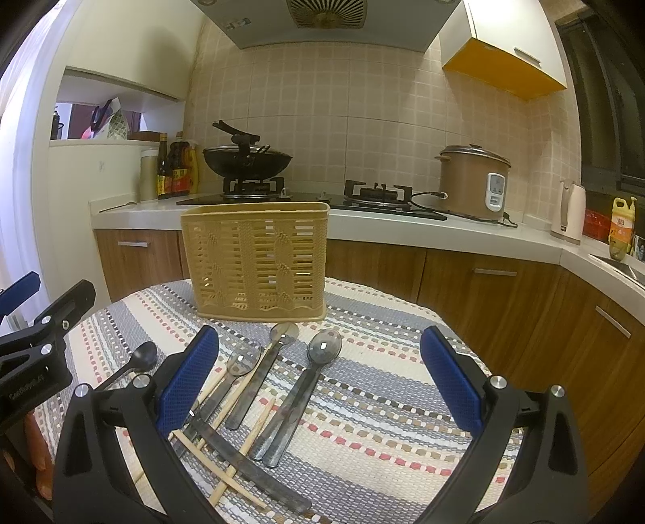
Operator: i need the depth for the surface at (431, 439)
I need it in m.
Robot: 0.188
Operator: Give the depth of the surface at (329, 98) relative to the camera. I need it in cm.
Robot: 92.8
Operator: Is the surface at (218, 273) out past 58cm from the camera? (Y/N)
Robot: N
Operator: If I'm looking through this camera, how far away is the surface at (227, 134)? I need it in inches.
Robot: 40.6
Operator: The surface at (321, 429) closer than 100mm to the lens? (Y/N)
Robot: N
